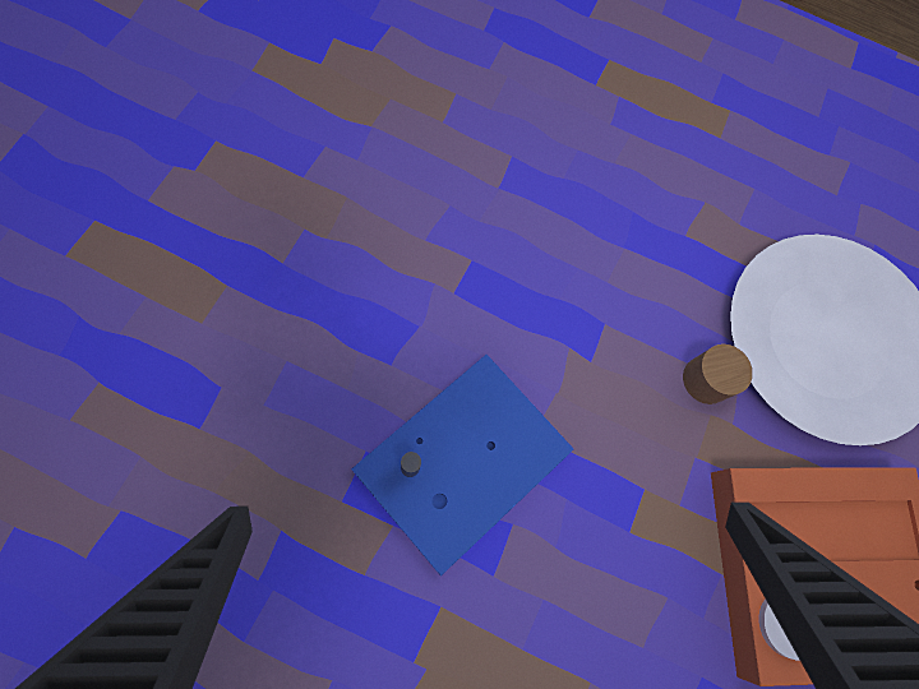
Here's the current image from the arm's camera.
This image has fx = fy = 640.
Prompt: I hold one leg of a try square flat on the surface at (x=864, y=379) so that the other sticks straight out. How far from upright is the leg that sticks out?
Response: 0 degrees

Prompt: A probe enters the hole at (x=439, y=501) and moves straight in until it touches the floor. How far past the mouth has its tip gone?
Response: 0.5 centimeters

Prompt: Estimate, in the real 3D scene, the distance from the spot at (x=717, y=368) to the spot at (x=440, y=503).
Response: 23.5 centimeters

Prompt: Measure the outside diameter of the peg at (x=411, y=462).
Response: 1.4 centimeters

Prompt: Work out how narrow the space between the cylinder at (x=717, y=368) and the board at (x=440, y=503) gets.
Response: 11.0 centimeters

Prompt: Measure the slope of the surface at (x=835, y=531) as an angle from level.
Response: 0 degrees

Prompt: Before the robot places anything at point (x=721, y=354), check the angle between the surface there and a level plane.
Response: 0 degrees

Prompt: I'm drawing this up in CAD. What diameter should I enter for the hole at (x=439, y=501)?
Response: 1.1 centimeters

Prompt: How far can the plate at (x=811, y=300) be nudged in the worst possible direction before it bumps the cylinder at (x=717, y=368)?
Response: 0.5 centimeters

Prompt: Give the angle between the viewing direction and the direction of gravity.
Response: 18 degrees

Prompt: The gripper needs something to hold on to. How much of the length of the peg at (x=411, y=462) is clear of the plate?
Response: 3.4 centimeters

